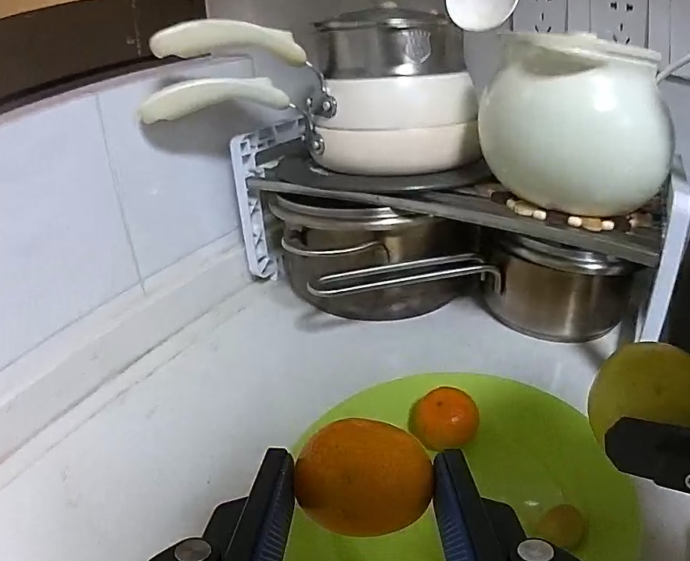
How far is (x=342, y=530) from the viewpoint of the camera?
0.108 meters

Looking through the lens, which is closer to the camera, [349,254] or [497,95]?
[497,95]

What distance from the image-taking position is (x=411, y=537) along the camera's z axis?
0.800 feet

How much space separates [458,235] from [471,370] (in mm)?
125

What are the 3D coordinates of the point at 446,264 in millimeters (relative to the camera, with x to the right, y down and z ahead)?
(89, -15, 419)

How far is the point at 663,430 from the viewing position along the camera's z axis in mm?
114

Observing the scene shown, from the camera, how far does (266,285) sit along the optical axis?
0.534 meters

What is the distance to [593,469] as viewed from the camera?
0.846 feet

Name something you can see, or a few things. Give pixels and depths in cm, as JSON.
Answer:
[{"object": "white jar", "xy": [575, 129], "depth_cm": 27.6}, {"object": "green plate", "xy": [526, 425], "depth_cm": 30.3}, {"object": "small mandarin", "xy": [445, 415], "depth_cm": 28.9}, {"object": "smaller orange fruit", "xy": [561, 523], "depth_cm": 21.6}]

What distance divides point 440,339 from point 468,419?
0.453 feet

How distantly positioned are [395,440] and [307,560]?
0.523 feet

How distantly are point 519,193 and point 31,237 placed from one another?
1.255 ft

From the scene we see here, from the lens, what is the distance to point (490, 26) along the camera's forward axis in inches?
13.61

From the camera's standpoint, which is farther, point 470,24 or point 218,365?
point 218,365

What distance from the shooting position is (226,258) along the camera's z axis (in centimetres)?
50.5

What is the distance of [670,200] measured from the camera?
0.904ft

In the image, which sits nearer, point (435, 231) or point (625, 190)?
point (625, 190)

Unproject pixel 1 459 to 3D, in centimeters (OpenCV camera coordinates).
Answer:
(-29.4, 14.0, 31.0)
